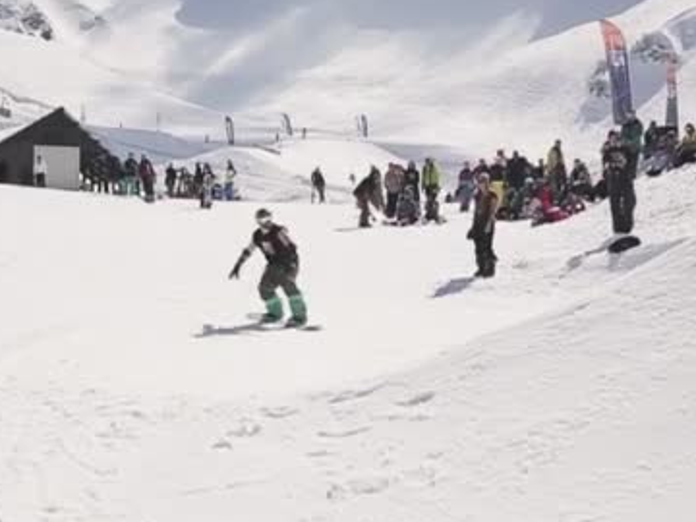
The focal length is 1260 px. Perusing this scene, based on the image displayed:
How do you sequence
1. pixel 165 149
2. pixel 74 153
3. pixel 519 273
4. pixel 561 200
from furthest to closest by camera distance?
pixel 165 149 → pixel 74 153 → pixel 561 200 → pixel 519 273

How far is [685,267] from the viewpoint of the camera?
7642mm

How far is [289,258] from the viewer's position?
12.9 m

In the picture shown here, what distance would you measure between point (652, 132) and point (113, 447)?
1749 centimetres

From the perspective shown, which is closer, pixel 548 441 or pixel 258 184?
pixel 548 441

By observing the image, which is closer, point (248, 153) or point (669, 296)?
point (669, 296)

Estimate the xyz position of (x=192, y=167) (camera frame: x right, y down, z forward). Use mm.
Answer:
(-7286, -4388, 58919)

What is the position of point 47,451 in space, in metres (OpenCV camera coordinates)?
(-1.86, 1.18, 7.72)

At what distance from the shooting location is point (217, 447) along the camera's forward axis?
24.6 ft

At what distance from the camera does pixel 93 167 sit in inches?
1609

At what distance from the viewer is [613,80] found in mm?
30244

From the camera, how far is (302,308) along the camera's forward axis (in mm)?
12797

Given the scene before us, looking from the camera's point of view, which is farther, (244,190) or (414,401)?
(244,190)

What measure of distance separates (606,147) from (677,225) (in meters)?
1.29

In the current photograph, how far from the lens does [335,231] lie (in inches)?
927

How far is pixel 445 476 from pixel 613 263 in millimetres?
8565

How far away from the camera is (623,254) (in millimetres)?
14593

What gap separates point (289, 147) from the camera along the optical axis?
220ft

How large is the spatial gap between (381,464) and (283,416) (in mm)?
1335

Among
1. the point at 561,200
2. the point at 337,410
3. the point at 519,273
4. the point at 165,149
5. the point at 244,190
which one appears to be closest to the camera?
the point at 337,410

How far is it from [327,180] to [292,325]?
4778cm

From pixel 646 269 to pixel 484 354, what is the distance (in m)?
1.18

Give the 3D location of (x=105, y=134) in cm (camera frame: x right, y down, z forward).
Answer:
(-1367, -714, 7079)
